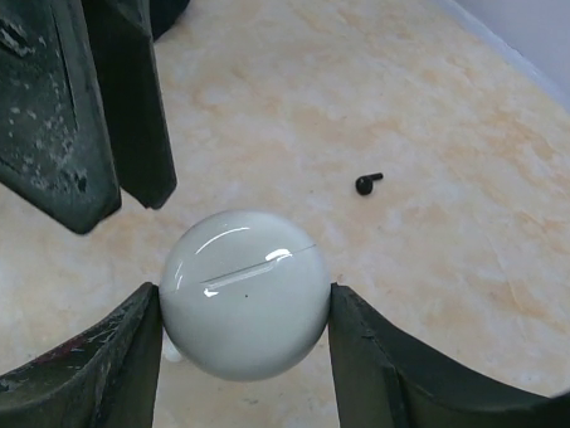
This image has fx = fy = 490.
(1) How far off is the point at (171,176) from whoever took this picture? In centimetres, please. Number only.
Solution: 16.8
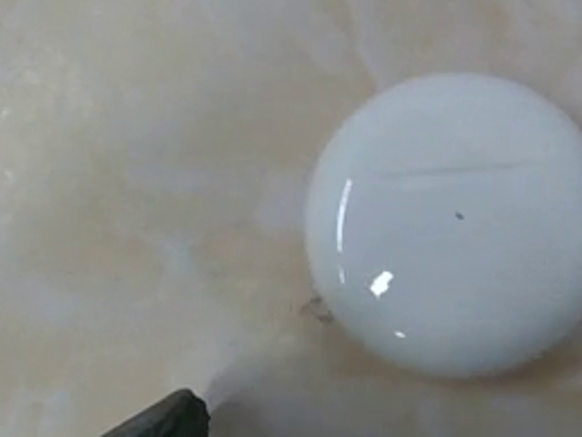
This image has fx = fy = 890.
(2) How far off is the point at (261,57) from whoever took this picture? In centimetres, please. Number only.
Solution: 16.3
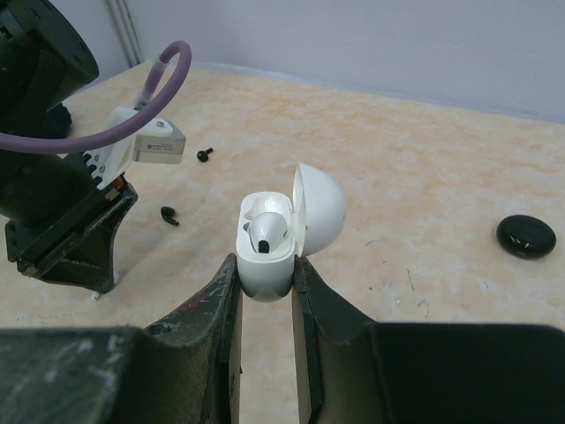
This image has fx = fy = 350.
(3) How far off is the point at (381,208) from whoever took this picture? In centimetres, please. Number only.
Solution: 39.4
